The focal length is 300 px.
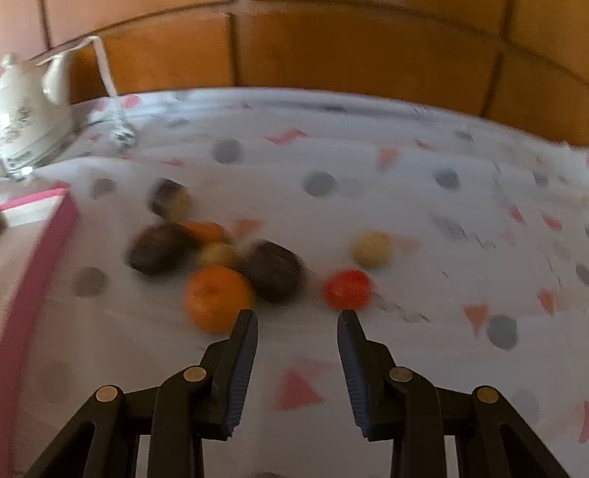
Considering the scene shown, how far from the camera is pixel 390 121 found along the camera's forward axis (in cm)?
36.7

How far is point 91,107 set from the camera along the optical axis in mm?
387

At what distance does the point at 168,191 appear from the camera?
218 mm

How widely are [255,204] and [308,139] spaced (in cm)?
8.9

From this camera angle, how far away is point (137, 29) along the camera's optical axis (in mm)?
326

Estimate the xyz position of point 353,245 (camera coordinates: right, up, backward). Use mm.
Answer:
(46, -5, -227)

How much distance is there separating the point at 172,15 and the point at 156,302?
401 mm

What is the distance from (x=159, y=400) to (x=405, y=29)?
448 mm

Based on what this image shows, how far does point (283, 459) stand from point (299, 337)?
2.93 inches

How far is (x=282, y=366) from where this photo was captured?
0.159m

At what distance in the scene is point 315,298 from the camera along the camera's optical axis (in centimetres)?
19.4

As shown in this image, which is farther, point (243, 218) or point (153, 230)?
point (243, 218)

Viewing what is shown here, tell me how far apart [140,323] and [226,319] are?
65 mm

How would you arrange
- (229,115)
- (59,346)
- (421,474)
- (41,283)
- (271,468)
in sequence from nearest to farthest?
(421,474) < (271,468) < (59,346) < (41,283) < (229,115)

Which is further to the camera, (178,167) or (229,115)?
(229,115)

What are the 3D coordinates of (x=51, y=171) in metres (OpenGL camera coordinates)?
(-0.313, 0.086, -0.281)

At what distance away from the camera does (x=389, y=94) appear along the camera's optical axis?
0.384 meters

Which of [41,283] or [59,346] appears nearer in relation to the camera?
[59,346]

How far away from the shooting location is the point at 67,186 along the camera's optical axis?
265 millimetres

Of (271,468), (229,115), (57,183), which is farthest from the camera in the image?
(229,115)

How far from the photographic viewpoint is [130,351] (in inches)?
6.06

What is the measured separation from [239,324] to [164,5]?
17.72 inches

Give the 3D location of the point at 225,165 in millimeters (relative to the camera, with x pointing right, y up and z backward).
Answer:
(-69, 74, -289)
